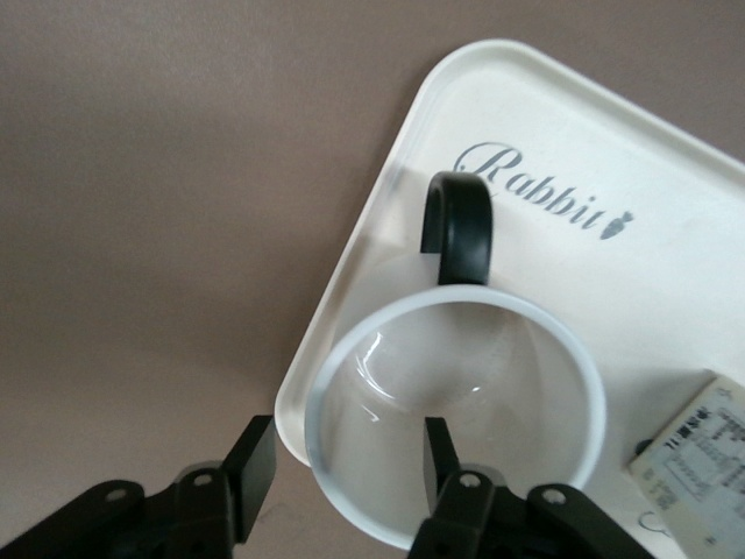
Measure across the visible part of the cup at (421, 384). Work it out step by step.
Actual size ≈ 8.5 cm
Edge pixels: (307, 455), (542, 310)
Size in the image = √((542 − 307)² + (455 − 310)²) = 276 px
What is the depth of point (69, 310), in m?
0.224
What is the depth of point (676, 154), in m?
0.203
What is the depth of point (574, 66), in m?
0.197
